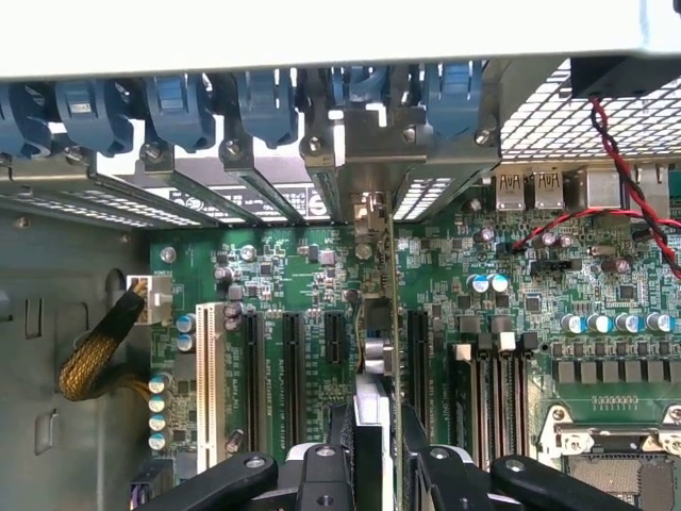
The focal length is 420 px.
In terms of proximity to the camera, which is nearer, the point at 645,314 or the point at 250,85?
the point at 250,85

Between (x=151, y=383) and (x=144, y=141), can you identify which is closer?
(x=144, y=141)

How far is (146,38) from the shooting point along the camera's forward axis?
0.063 meters

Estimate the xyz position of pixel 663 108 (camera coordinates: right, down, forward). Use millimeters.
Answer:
(94, -44, 120)

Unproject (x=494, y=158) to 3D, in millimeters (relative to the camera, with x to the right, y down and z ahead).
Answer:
(38, -25, 102)

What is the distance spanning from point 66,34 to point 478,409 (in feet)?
0.669

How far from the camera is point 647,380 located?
0.646 feet

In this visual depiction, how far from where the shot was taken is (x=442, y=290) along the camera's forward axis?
210 mm

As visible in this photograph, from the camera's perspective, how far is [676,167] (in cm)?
18.4

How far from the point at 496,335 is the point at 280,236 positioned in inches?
4.53

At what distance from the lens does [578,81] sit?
0.272 ft

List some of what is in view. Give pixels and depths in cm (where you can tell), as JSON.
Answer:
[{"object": "gpu", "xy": [375, 351]}, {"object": "red-black wire", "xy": [617, 160]}, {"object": "motherboard", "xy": [287, 277], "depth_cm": 21.4}, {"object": "processor socket", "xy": [612, 468], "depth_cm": 20.0}]

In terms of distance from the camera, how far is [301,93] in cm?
10.0

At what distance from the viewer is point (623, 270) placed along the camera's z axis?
19.8cm

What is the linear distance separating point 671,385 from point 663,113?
0.145 m

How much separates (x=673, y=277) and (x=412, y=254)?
129 mm

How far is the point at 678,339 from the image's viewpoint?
0.203 metres
